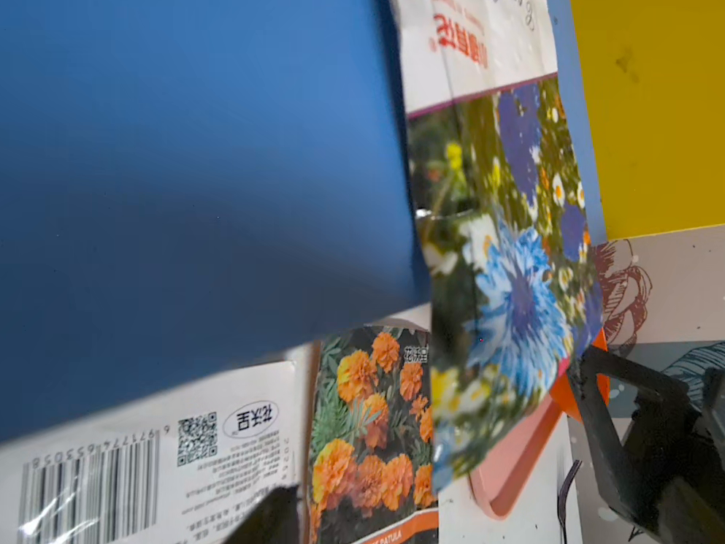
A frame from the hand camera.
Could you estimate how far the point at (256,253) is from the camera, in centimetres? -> 6.6 centimetres
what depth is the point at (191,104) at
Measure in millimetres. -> 61 millimetres
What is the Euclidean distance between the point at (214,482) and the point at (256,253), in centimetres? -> 17.6 centimetres
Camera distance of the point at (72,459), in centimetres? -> 18.4 centimetres
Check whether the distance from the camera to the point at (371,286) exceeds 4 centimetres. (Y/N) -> Y
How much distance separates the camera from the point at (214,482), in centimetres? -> 21.8 centimetres
